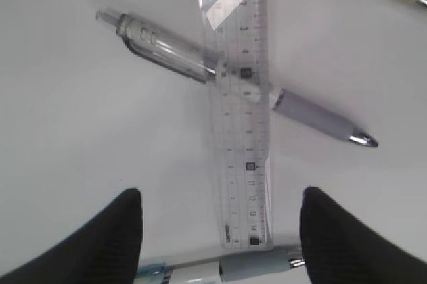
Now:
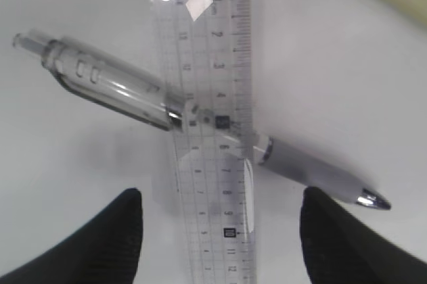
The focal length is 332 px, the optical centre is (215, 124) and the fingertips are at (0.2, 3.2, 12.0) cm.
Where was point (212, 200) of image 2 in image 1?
[237, 138]
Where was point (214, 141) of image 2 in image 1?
[239, 89]
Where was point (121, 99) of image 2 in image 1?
[171, 57]
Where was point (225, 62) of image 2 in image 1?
[248, 26]
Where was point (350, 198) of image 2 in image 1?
[344, 137]
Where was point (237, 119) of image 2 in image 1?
[257, 70]
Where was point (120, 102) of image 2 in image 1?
[170, 60]
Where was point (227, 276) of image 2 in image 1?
[247, 205]
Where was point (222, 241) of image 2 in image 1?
[245, 173]
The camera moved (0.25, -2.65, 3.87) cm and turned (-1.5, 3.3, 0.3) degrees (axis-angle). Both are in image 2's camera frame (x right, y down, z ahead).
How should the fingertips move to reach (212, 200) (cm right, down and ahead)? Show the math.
Match in image 1: (237, 138)
Lens distortion: small
Corrected for the turn = (237, 138) rotated by (1.5, -3.3, -0.3) degrees = (218, 129)
Parallax in y = 129 - 200 = -71 px
Pixels from centre = 129 - 124 = 5 px
Depth = (focal length * move down - pixels from centre * move ahead) / parallax = (332 * (-2.65) - 5 * 3.87) / (-71) = (-879.8 - 19.35) / (-71) = -899.15 / (-71) = 12.7 cm
Right of the camera = (x - centre x) * depth / focal length = (212 - 215) * 12.7 / 332 = -0.1 cm
Down from the camera = (y - centre y) * depth / focal length = (200 - 124) * 12.7 / 332 = 2.9 cm
From the fingertips = (right, down, depth) - fingertips = (-0.1, 2.9, 12.7) - (0.2, 3.2, 12.0) = (-0.3, -0.3, 0.7) cm
Between the fingers? maybe
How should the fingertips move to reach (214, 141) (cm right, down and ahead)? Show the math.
Match in image 1: (239, 89)
Lens distortion: small
Corrected for the turn = (239, 89) rotated by (1.5, -3.3, -0.3) degrees = (220, 80)
Parallax in y = 80 - 141 = -61 px
Pixels from centre = 80 - 124 = -44 px
Depth = (focal length * move down - pixels from centre * move ahead) / parallax = (332 * (-2.65) - (-44) * 3.87) / (-61) = (-879.8 - (-170.28)) / (-61) = -709.52 / (-61) = 11.6 cm
Right of the camera = (x - centre x) * depth / focal length = (214 - 215) * 11.6 / 332 = 0.0 cm
Down from the camera = (y - centre y) * depth / focal length = (141 - 124) * 11.6 / 332 = 0.6 cm
From the fingertips = (right, down, depth) - fingertips = (0.0, 0.6, 11.6) - (0.2, 3.2, 12.0) = (-0.2, -2.6, -0.4) cm
Between the fingers? no
